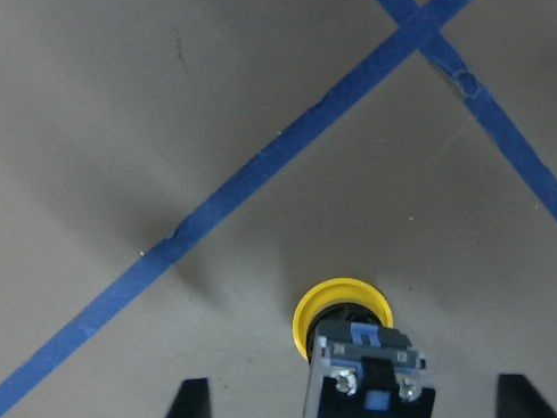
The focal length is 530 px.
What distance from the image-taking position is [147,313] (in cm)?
20.9

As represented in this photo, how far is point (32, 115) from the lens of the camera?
0.195 metres

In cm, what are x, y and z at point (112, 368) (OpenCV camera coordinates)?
(-6.5, 6.3, 21.3)

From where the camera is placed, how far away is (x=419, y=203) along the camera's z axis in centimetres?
19.9

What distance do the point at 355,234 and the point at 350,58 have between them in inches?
2.57

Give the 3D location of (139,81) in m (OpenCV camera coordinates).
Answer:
(-0.050, -0.046, 0.192)

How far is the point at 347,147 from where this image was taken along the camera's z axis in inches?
7.70

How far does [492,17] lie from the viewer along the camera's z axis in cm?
18.6

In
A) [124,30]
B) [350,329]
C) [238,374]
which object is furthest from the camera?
[238,374]

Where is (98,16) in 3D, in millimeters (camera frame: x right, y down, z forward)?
(-63, -68, 189)

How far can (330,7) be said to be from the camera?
18.7 centimetres

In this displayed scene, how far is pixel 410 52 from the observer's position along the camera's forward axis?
18.9 centimetres

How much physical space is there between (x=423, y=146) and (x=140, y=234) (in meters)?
0.111

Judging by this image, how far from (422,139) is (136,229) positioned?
0.113 meters

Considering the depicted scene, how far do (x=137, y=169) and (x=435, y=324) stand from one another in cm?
13.0

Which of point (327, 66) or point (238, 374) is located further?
point (238, 374)

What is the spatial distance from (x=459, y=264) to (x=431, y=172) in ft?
0.127

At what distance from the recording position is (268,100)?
19.3 centimetres

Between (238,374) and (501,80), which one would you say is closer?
(501,80)

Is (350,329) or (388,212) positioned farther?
(388,212)

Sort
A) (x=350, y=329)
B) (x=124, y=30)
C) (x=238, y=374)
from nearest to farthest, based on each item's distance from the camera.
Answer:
1. (x=350, y=329)
2. (x=124, y=30)
3. (x=238, y=374)

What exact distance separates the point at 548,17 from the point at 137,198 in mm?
165

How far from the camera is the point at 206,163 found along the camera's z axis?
0.198 meters
